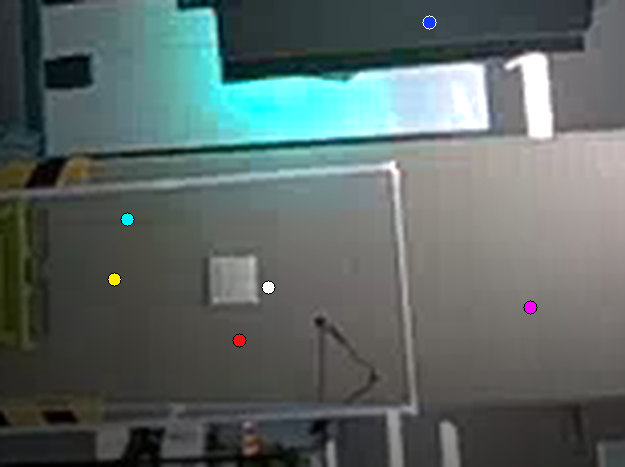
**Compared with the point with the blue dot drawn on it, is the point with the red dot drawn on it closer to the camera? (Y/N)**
N

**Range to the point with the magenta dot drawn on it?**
About 2.42 metres

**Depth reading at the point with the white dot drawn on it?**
About 2.36 metres

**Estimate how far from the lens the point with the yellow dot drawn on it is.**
About 2.33 metres

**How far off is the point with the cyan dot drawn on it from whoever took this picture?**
About 2.33 metres

